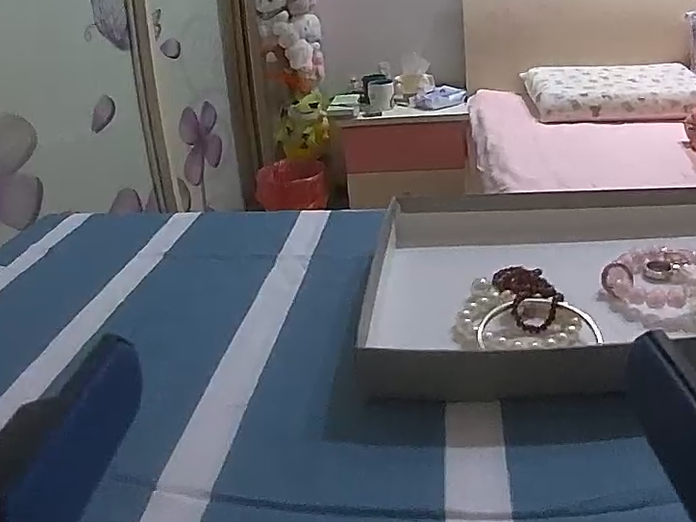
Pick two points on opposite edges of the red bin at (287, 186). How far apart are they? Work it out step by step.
Physical size ≈ 25.1 cm
Edge pixels: (257, 185), (327, 185)
Size in pixels = 327 − 257 = 70 px
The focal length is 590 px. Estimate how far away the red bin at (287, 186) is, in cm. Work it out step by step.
Distance = focal length × physical size / size in pixels = 590 × 25.1 / 70 = 211.6 cm
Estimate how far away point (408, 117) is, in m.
2.037
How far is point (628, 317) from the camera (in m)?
0.339
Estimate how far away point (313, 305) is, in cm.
38.8
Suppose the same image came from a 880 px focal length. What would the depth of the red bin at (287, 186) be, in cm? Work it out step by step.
Distance = focal length × physical size / size in pixels = 880 × 25.1 / 70 = 315.5 cm
